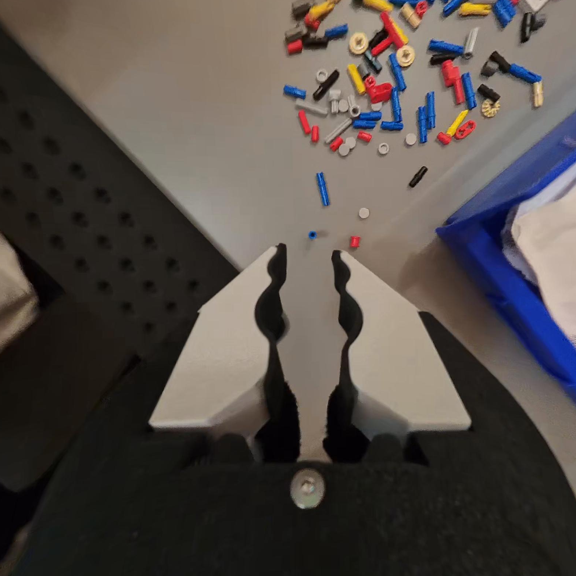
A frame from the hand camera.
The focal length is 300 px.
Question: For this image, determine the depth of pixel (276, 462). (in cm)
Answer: That's 25.7 cm.

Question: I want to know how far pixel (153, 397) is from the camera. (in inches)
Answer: The camera is 2.8 in from pixel (153, 397).

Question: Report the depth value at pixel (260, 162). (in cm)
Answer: Roughly 22.1 cm.

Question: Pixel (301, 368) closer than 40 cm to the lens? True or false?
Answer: true

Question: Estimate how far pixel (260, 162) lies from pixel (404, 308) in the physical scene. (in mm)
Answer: roughly 172 mm

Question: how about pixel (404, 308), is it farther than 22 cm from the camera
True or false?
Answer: false

